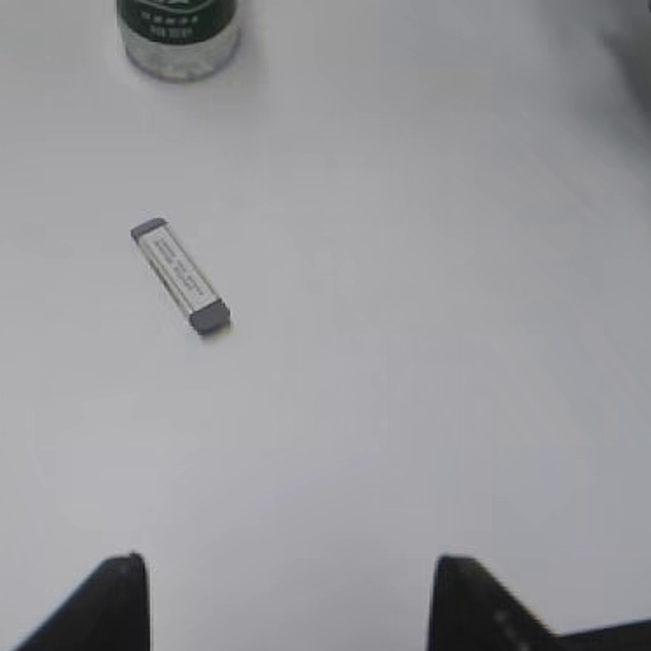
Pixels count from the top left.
Distance from the fingertips to the bottle near (x=177, y=39): 0.34 m.
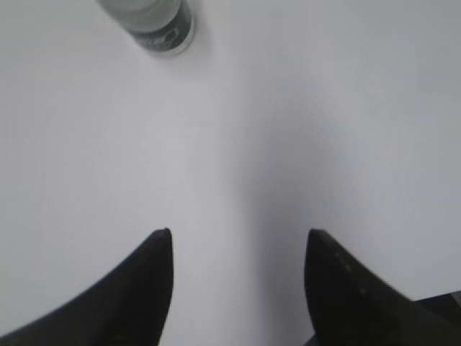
Distance from the fingertips to the bottle near (x=160, y=24): 0.20 m.
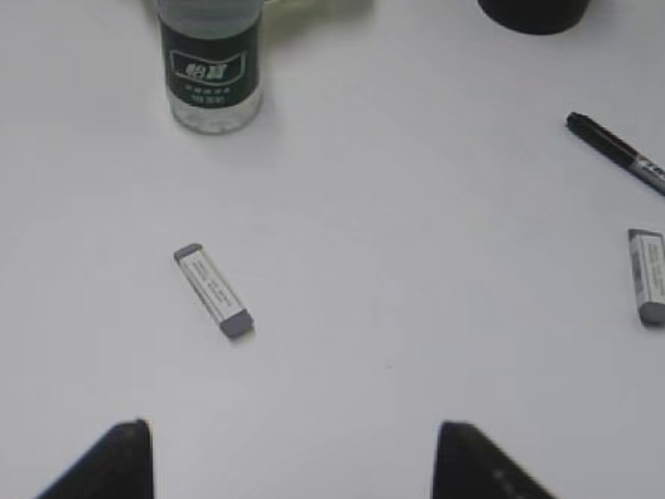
Distance from the fingertips to the pen near (x=583, y=128): 0.41 m.
